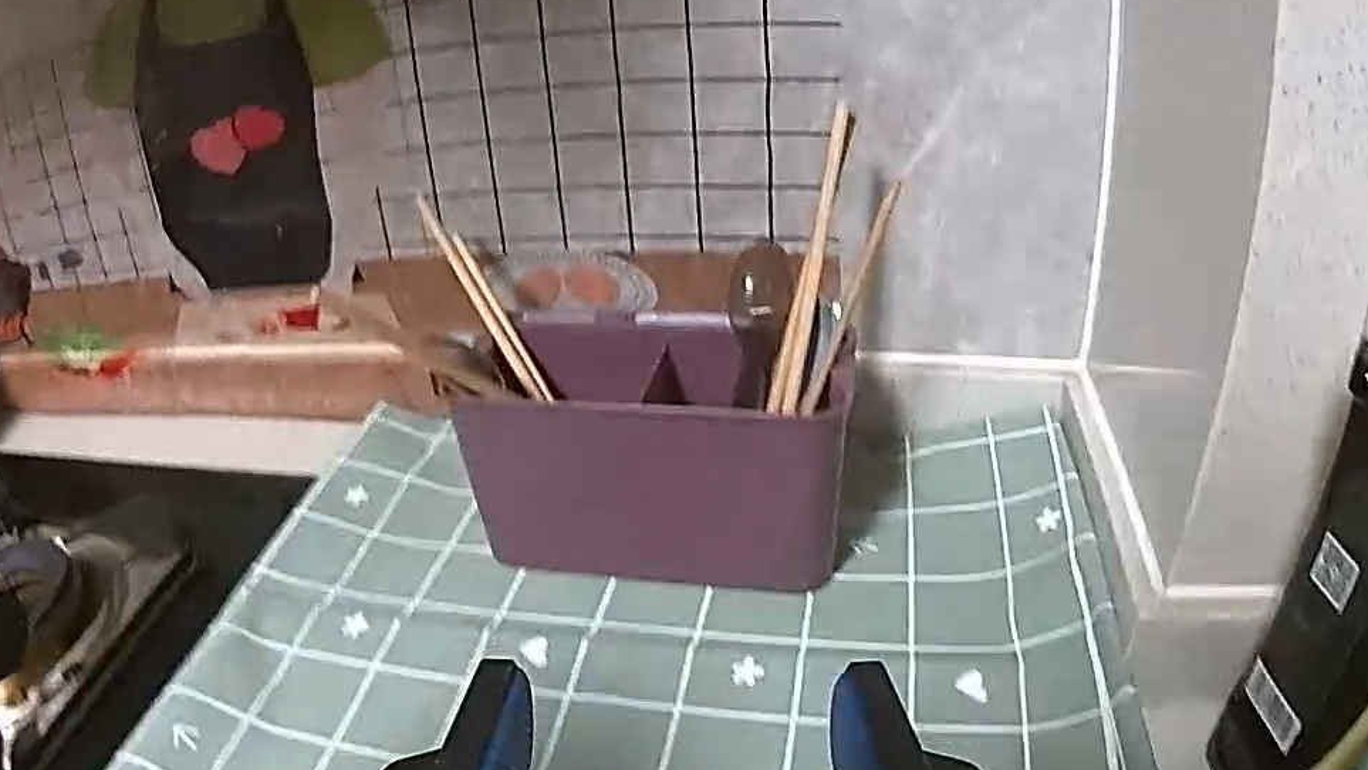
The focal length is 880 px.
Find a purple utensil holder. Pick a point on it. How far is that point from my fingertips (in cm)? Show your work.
Where the fingertips would meet: at (690, 696), depth ≈ 12.9 cm
Purple utensil holder: at (641, 475), depth ≈ 40.1 cm
Forward = object depth - fingertip depth = 40.1 - 12.9 = 27.2 cm
Right of the fingertips ≈ -2.0 cm
Down from the fingertips ≈ -2.8 cm
Total distance = √(forward² + right² + down²) = √(27.2² + (-2.0)² + (-2.8)²) = 27.4 cm
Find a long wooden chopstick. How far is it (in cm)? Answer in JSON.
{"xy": [838, 129], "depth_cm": 39.6}
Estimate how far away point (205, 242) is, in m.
0.552
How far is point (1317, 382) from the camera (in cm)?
25.9
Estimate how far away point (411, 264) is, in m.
0.534
